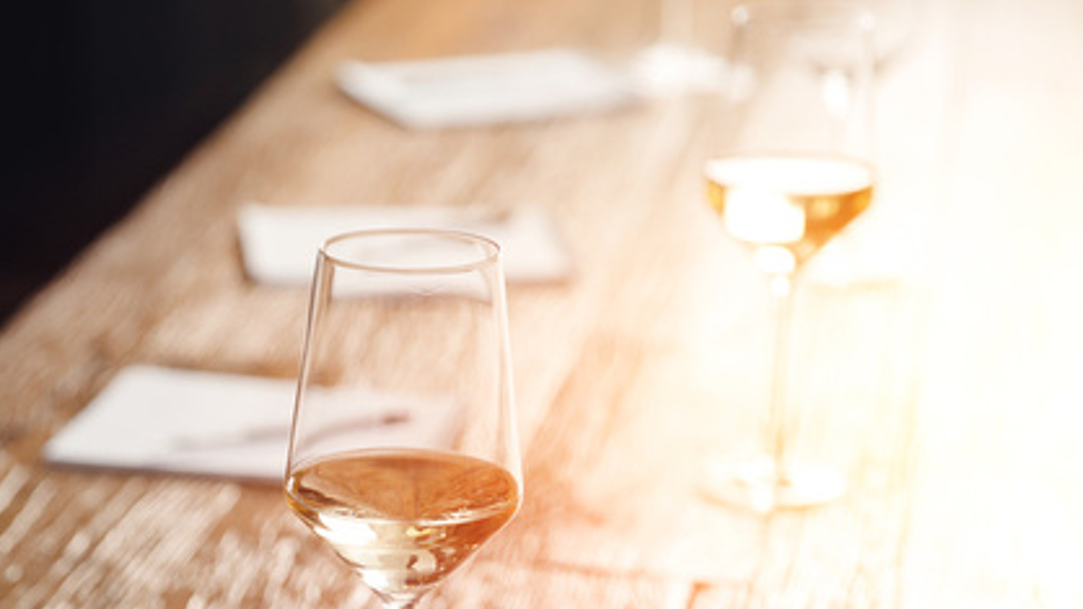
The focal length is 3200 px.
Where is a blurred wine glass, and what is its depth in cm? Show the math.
Pixel: (788, 198)
Edge pixels: (768, 509), (804, 6)
Apparent size = sqrt((804 - 768)^2 + (509 - 6)^2) = 504 px
Actual size ≈ 21.7 cm
Depth = focal length * actual size / apparent size = 3200 * 21.7 / 504 = 137.8 cm
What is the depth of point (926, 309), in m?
1.642
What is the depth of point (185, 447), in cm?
143.8
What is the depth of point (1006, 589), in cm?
127.6
